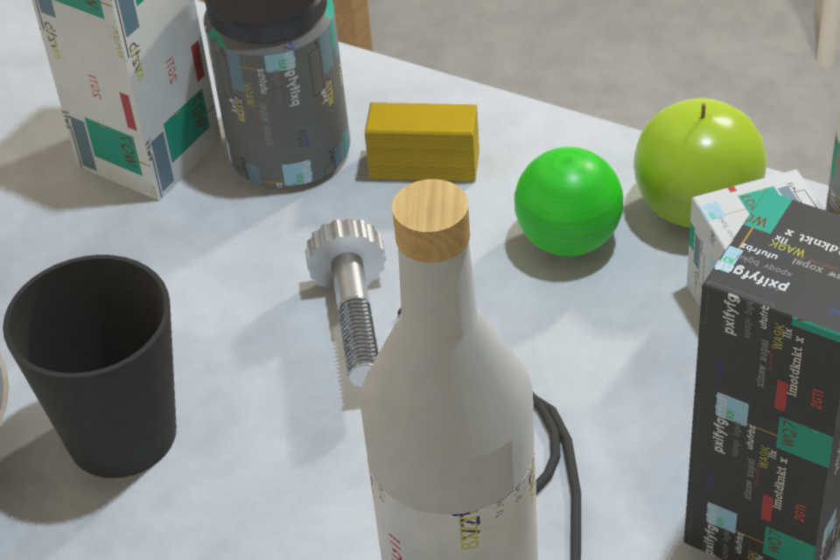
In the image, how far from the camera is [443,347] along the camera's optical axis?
0.725m

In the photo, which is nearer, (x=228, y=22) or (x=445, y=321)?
(x=445, y=321)

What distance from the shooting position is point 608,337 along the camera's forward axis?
103.9 centimetres

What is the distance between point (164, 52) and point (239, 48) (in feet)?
0.189

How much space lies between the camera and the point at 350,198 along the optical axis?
113.7 centimetres

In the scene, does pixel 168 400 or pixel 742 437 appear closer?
pixel 742 437

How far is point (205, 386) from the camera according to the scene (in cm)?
103.3

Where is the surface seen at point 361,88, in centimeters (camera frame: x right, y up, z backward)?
(-4.0, 13.2, -121.4)

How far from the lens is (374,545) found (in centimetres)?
94.6

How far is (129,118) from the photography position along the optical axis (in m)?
1.103

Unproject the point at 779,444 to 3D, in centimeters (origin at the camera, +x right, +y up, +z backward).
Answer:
(17.1, -7.8, -83.7)

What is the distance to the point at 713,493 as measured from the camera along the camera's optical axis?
0.890 metres

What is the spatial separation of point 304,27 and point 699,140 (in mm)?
246

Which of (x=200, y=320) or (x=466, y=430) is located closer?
(x=466, y=430)

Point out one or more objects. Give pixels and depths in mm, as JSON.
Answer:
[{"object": "bolt", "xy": [350, 275], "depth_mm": 1042}, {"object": "cup", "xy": [96, 334], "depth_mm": 999}]

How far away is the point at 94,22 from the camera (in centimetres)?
105.6

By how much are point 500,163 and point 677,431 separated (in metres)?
0.248

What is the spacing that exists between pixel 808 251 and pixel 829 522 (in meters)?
0.163
